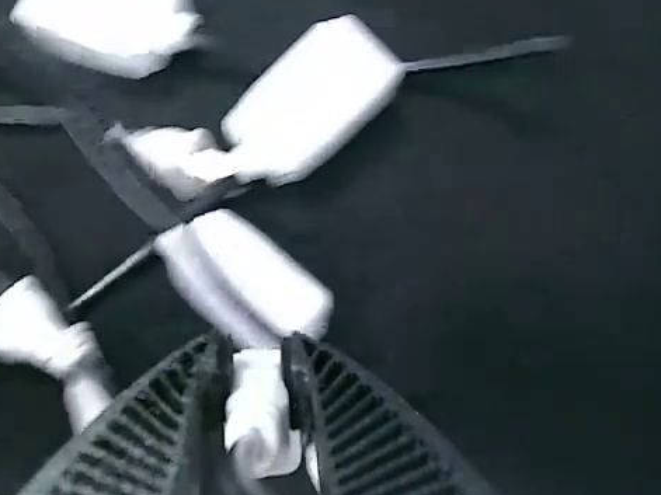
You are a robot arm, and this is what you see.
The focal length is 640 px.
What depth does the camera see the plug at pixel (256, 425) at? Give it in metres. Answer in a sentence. In camera coordinates, the plug at pixel (256, 425) has a depth of 0.11 m.
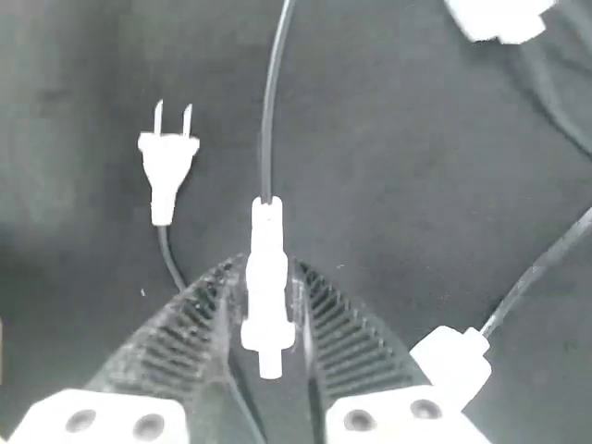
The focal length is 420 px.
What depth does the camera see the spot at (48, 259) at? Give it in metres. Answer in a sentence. In camera coordinates, the spot at (48, 259) has a depth of 0.20 m.
